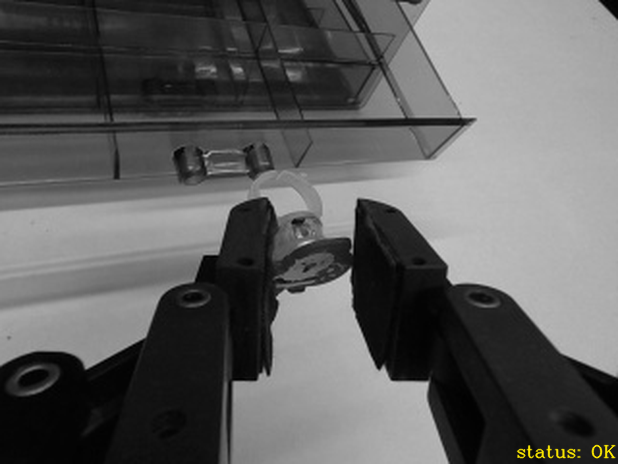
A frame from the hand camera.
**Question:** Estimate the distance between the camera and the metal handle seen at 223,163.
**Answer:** 14.7 cm.

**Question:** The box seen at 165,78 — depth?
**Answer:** 19.2 cm.

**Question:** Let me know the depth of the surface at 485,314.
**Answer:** 7.2 cm.

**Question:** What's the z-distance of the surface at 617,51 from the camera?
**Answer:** 48.0 cm.

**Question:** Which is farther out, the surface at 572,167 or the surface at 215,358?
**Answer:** The surface at 572,167.

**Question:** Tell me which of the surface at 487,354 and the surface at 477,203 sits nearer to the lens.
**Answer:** The surface at 487,354.

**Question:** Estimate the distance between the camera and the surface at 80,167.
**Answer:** 13.6 cm.

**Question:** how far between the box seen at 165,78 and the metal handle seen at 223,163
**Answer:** 7.5 cm.

